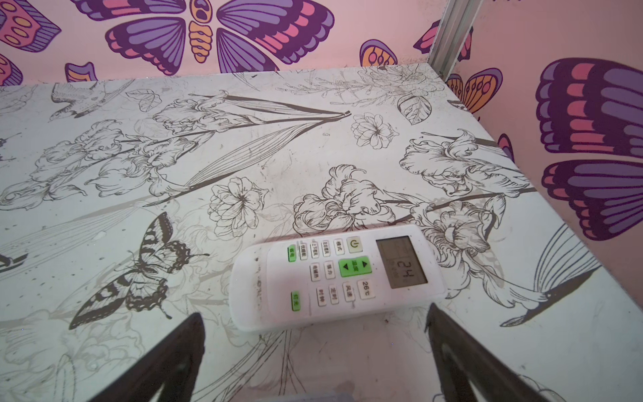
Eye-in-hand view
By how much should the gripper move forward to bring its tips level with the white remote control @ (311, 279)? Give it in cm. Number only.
5.2
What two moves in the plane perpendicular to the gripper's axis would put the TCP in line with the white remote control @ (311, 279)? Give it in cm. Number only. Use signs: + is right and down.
-0.1, 3.0
